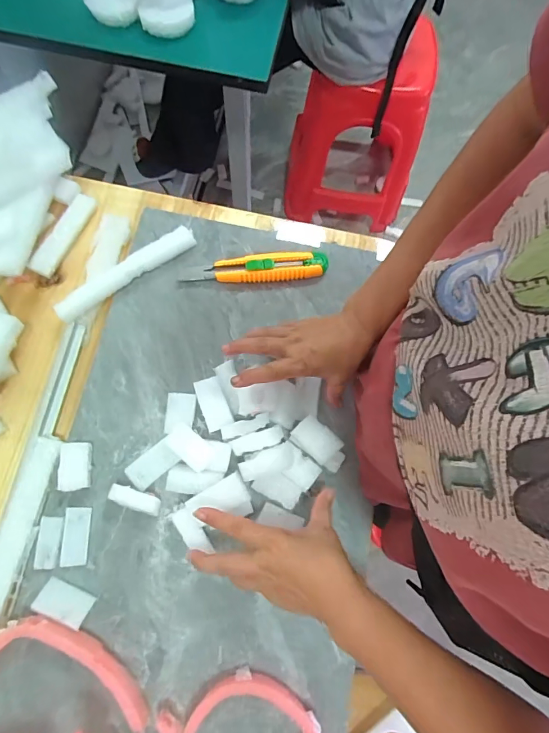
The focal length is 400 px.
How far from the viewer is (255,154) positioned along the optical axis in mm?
1478

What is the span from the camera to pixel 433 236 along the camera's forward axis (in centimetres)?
33.5

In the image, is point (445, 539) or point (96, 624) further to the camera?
point (96, 624)

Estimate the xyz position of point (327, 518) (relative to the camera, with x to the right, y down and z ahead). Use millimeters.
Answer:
(50, 145, 379)

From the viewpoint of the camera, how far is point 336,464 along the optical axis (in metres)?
0.433

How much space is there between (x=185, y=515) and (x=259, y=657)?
158 millimetres

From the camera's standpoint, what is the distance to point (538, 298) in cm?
17.7

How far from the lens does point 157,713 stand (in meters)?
0.383

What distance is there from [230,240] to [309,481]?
12.64 inches

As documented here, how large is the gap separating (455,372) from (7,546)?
453 mm

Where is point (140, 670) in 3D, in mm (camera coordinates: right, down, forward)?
(-132, 299, 393)

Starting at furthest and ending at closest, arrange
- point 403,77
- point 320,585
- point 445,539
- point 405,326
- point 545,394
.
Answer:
point 403,77
point 320,585
point 405,326
point 445,539
point 545,394

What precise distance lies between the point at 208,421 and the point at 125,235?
0.902ft

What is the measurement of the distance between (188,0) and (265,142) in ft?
3.030

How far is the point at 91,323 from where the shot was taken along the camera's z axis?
494 millimetres

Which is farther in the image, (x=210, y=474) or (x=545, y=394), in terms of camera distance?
(x=210, y=474)

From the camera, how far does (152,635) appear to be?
40.4 centimetres

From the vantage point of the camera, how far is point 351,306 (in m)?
0.398

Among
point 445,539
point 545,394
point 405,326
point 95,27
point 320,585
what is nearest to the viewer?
point 545,394

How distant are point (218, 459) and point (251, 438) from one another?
0.042 meters

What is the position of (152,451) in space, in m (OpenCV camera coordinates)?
(-0.135, 0.094, 0.439)

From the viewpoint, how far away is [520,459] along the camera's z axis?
164 mm

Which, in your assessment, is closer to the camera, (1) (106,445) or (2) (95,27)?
(1) (106,445)
